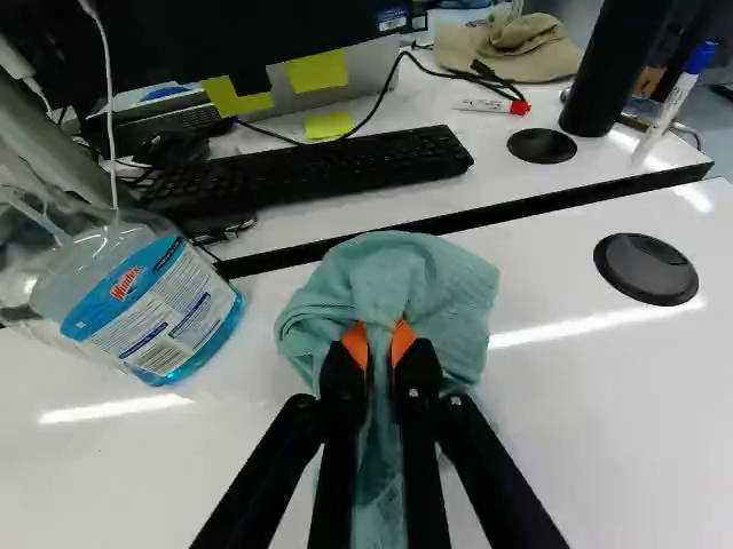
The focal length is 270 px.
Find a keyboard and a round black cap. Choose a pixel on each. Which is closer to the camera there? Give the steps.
Keyboard: at (309, 173), depth ~ 36.5 cm
Round black cap: at (647, 269), depth ~ 26.1 cm
Compare the depths: 26.1 < 36.5
Answer: round black cap
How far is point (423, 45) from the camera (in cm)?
65.5
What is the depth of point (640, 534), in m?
0.161
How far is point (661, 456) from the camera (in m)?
0.182
